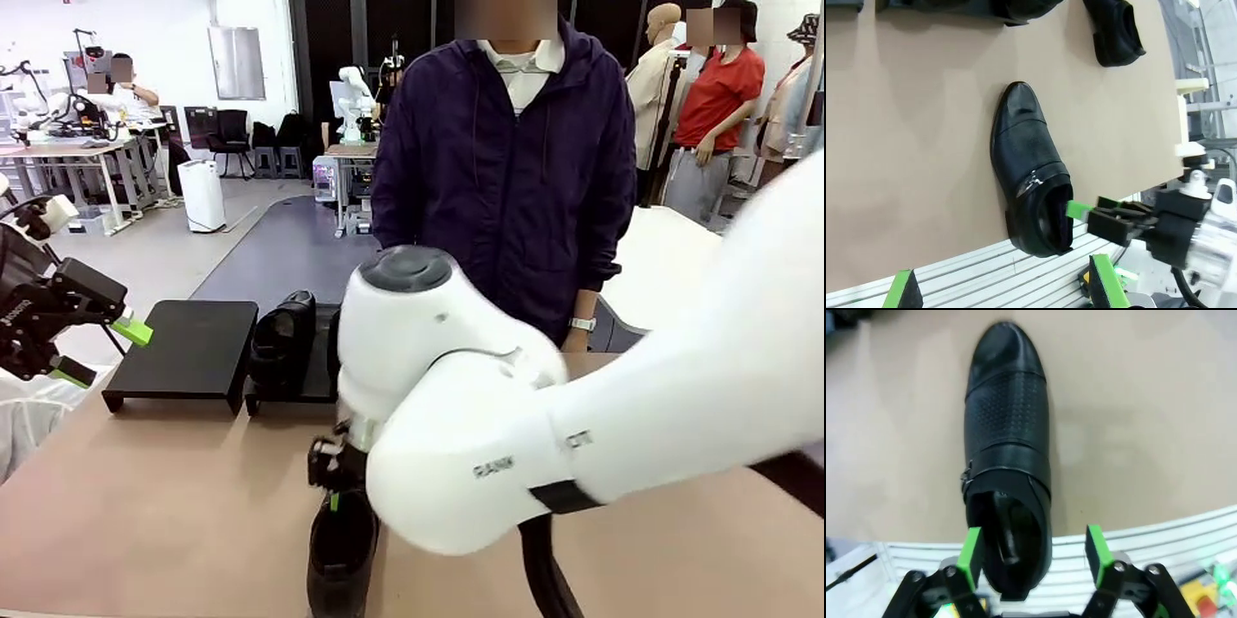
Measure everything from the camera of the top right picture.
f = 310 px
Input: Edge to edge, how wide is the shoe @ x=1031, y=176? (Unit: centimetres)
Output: Just about 10.2 cm.
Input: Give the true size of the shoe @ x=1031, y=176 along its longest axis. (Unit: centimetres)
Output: 26.7 cm or so.
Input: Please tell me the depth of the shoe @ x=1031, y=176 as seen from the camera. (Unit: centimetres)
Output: Roughly 44.3 cm from the viewpoint.
